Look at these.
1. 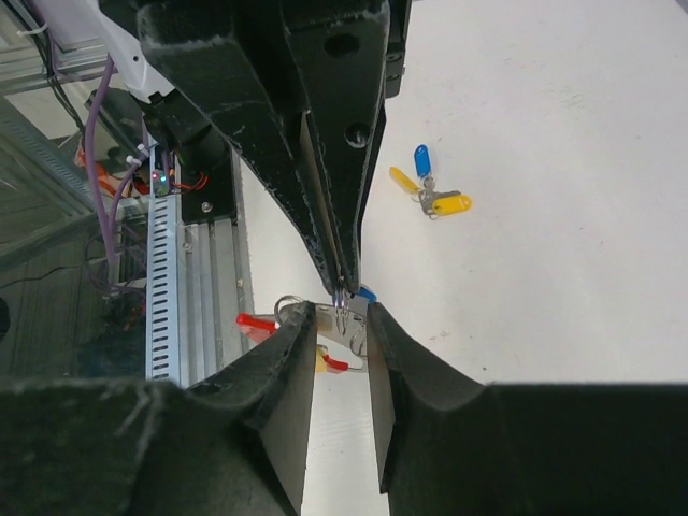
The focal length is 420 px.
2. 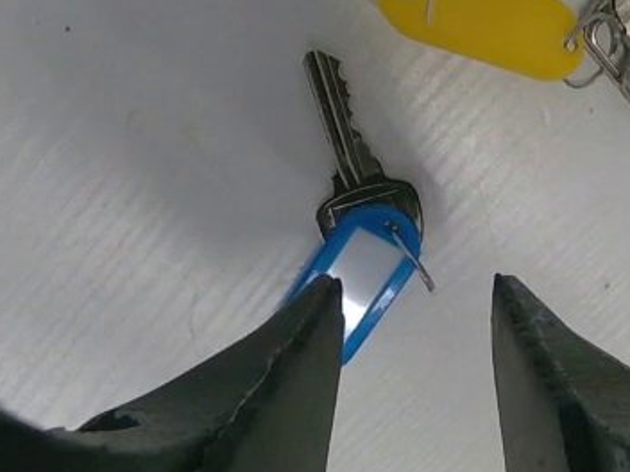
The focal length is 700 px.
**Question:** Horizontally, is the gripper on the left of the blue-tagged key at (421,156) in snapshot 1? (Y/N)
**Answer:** Y

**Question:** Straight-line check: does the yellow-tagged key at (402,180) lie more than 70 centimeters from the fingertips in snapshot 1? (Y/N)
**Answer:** N

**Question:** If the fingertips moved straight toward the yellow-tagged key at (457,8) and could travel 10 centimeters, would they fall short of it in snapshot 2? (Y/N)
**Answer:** N

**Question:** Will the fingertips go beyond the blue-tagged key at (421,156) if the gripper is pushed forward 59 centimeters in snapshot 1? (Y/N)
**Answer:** Y

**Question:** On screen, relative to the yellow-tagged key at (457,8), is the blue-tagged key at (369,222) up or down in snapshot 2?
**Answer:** down

